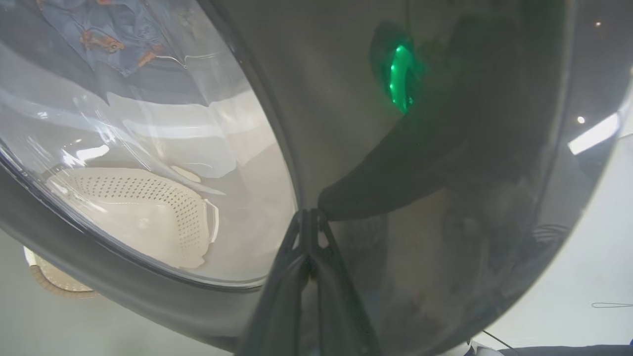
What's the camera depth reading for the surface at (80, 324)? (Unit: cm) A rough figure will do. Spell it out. Forty-one centimetres.
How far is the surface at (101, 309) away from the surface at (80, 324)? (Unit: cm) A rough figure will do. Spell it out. Four centimetres.
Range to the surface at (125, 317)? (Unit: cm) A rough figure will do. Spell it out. Forty-six centimetres.
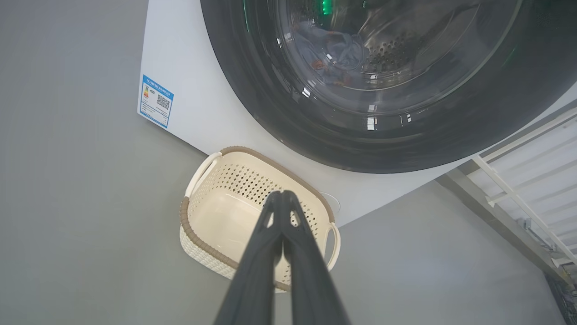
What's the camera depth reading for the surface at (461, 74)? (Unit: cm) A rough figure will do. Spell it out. Twenty-nine centimetres.
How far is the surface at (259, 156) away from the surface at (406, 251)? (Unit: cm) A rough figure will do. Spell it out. Sixty-three centimetres.
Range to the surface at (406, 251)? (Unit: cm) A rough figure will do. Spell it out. Seventy-six centimetres.
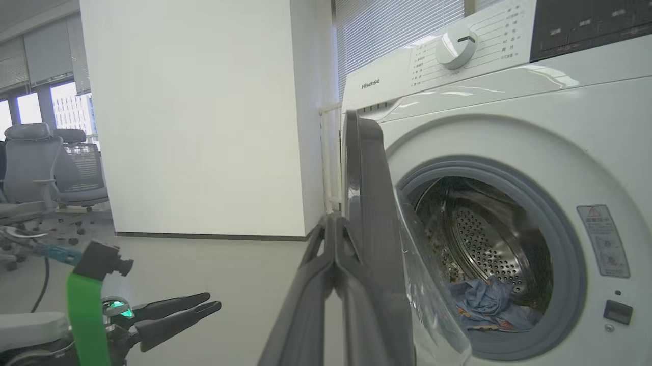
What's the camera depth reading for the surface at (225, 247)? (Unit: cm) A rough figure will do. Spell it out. One hundred fifty-eight centimetres.
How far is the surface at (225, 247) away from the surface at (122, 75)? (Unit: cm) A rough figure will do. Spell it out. One hundred thirty-two centimetres.
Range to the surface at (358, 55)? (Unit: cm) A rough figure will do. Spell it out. One hundred forty-seven centimetres.
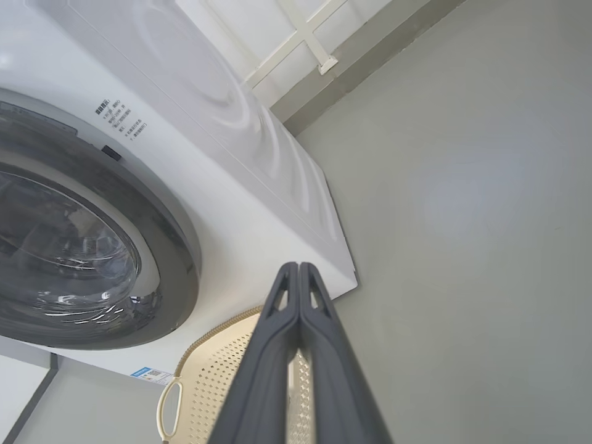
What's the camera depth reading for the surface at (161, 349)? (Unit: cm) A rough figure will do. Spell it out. Sixty-one centimetres.
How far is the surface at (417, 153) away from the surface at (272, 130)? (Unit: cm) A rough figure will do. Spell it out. Thirty-two centimetres.
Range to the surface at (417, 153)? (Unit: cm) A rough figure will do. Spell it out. Sixty-five centimetres.
